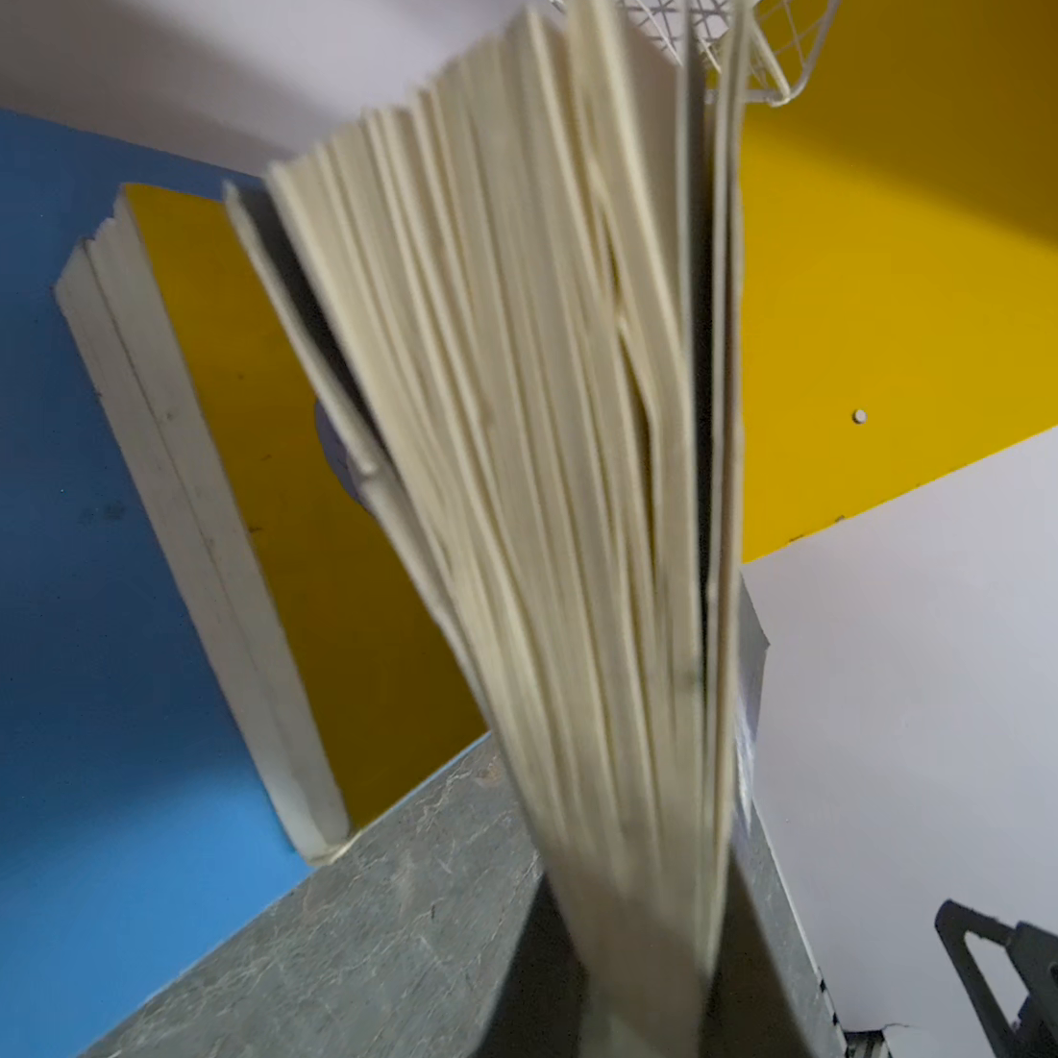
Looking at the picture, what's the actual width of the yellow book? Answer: Roughly 4.2 cm.
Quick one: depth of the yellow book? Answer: Its depth is about 14.8 cm.
